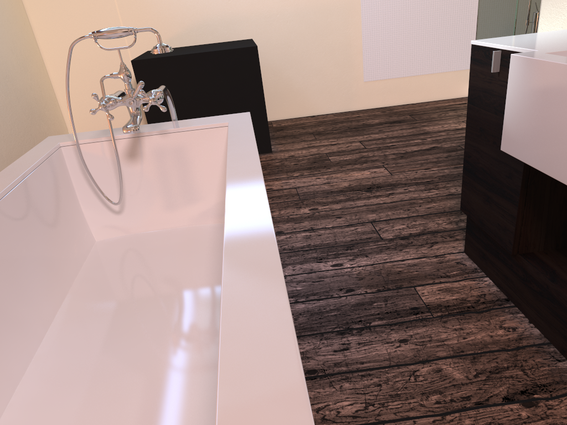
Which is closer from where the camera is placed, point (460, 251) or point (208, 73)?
point (460, 251)

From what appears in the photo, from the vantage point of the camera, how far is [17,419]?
3.54ft

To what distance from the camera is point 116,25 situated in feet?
14.0

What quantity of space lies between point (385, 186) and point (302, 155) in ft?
3.03

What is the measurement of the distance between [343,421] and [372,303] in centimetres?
56

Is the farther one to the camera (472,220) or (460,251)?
(460,251)

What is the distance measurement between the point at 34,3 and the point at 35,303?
376 cm

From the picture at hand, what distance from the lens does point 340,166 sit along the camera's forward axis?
3305 millimetres

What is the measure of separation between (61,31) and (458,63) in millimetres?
3628

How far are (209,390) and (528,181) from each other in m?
1.13

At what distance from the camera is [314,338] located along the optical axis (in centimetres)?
169

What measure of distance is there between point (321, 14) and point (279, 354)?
4.35 m

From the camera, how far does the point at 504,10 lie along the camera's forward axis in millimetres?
4062

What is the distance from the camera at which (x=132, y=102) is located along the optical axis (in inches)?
63.0

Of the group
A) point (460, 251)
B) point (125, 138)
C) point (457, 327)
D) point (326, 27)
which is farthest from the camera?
point (326, 27)

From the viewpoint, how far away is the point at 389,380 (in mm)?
1478

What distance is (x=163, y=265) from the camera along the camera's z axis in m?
1.64

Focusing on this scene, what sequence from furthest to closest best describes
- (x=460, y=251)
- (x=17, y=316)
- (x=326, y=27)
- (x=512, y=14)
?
1. (x=326, y=27)
2. (x=512, y=14)
3. (x=460, y=251)
4. (x=17, y=316)

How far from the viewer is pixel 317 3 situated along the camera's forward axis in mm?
4355

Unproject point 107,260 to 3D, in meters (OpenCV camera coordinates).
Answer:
(-0.62, 0.10, 1.72)

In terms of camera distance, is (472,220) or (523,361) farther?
(472,220)

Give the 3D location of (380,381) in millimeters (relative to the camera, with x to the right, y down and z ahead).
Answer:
(293, 450, 1477)

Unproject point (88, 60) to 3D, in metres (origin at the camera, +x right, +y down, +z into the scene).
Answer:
(-1.73, -1.53, 4.36)
